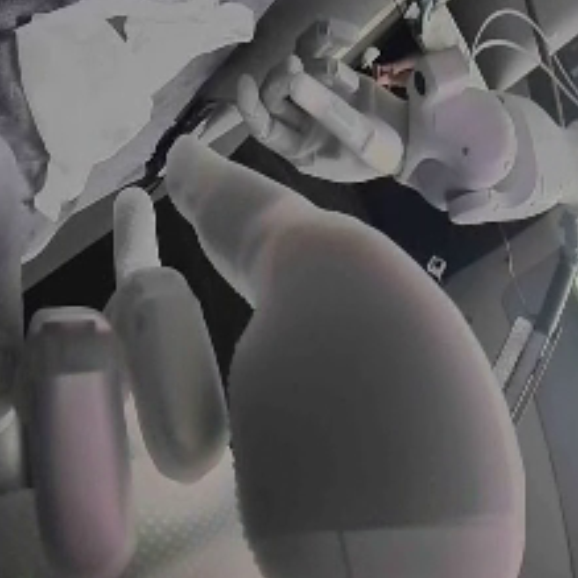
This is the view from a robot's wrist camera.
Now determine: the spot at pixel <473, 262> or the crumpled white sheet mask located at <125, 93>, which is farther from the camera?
The spot at pixel <473, 262>
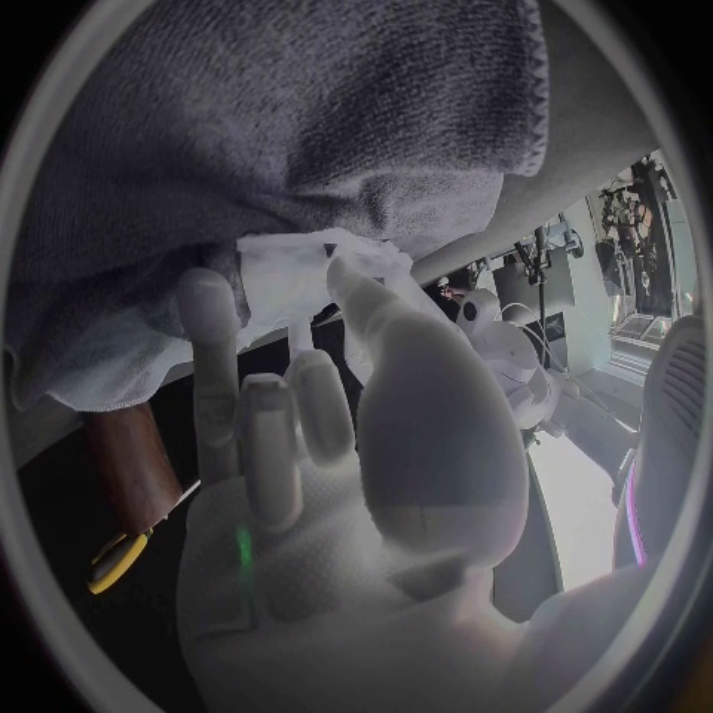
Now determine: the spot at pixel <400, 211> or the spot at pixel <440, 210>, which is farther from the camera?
The spot at pixel <440, 210>
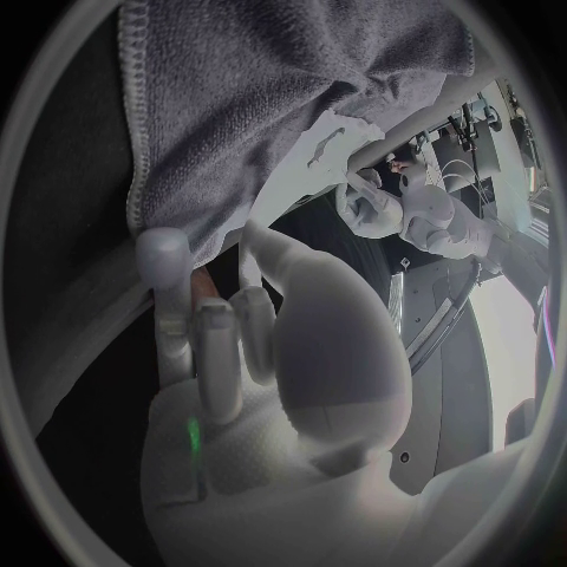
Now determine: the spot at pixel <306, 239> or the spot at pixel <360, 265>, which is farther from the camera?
The spot at pixel <360, 265>
